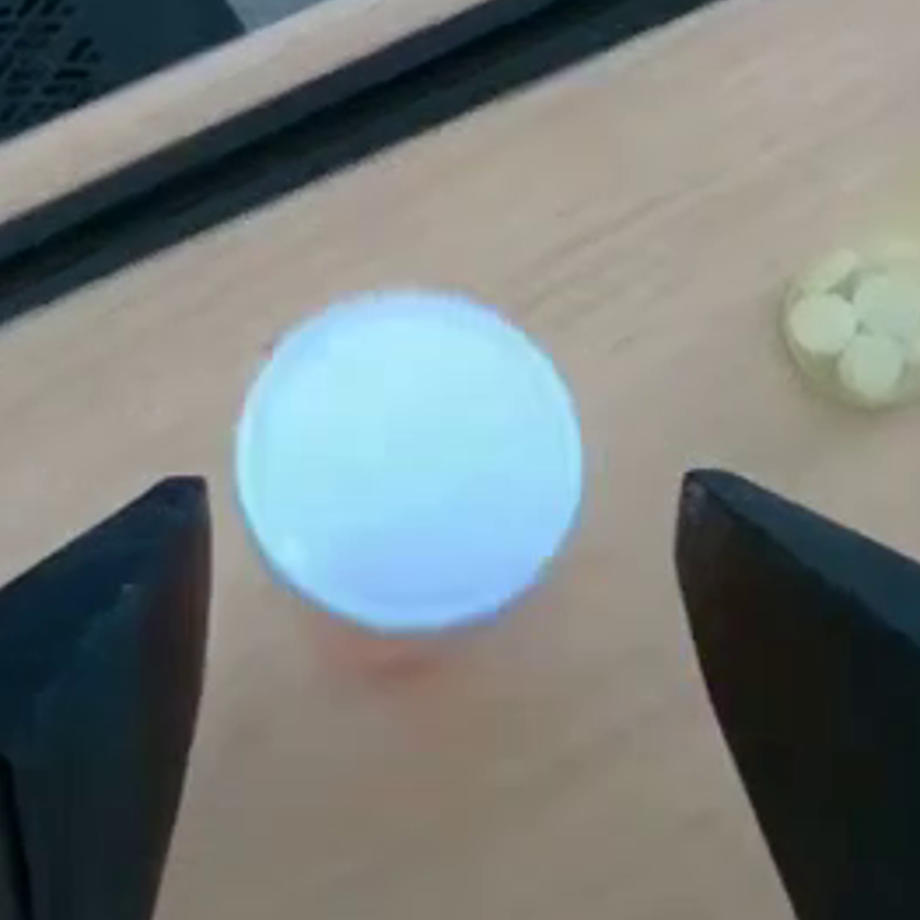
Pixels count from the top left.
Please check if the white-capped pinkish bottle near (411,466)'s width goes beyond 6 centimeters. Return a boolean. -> False
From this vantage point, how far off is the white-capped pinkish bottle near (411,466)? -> 83 millimeters
